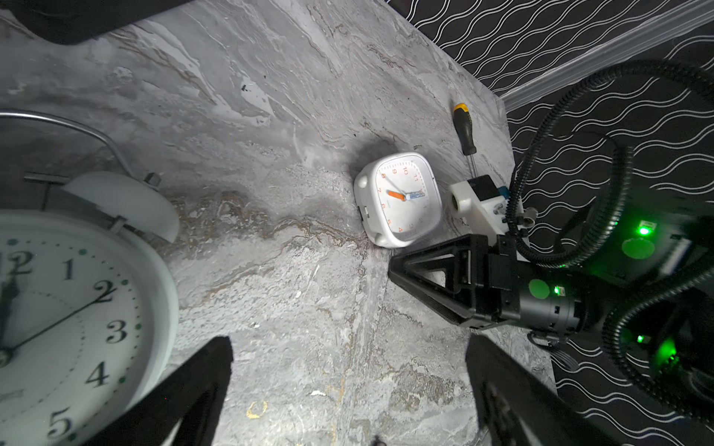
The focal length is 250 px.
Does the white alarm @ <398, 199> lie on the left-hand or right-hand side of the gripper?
right

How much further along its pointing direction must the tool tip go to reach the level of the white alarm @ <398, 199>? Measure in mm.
182

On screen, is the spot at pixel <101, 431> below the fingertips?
yes

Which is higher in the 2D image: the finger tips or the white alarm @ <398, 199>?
the white alarm @ <398, 199>

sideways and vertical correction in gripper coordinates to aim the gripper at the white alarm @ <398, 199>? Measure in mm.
right: 50, down: 21

